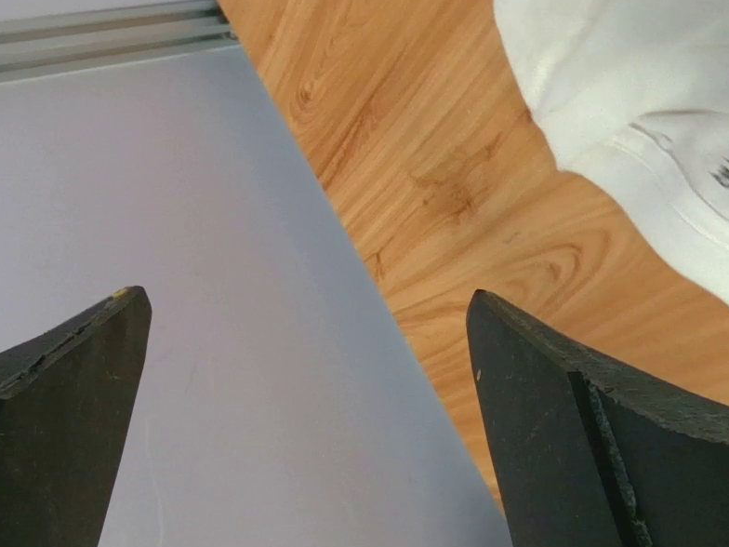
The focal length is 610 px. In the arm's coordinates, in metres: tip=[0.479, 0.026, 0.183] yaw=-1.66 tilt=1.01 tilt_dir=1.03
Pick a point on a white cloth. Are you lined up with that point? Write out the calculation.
White cloth: at (697, 6)
Going straight down, the gripper lands at: (662, 167)
Gap right in the image ≈ -0.006 m (measured in the arm's xy plane; from this camera angle, the point appears right of the landing spot)
Gap up in the image ≈ 0.058 m
Image right, in the arm's axes = (cos(yaw), sin(yaw)) = (cos(-1.66), sin(-1.66)) = (-0.089, -0.996)
Image up, in the arm's axes = (-sin(yaw), cos(yaw)) = (0.996, -0.089)
Move = gap right × image right + gap up × image up = -0.006 × (-0.089, -0.996) + 0.058 × (0.996, -0.089) = (0.058, 0.001) m
Target = tip + move = (0.479, 0.026) + (0.058, 0.001) = (0.537, 0.027) m
Length of the move = √(0.058² + 0.001²) = 0.058 m
Lined up (within 0.02 m)? 0.058 ≥ 0.02, so no
